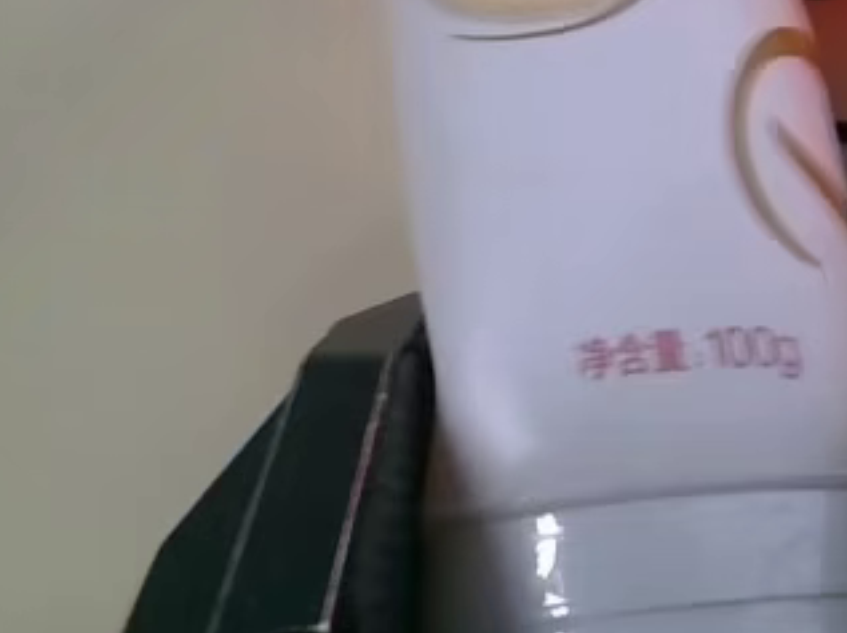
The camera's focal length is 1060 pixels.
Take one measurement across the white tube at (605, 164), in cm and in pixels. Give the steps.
Physical size ≈ 3.7 cm
Edges: (410, 184), (835, 142)
Size in pixels = √((835 - 410)² + (184 - 142)²) = 427 px
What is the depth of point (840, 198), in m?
0.090
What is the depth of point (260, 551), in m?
0.062
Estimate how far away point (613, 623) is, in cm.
6.9
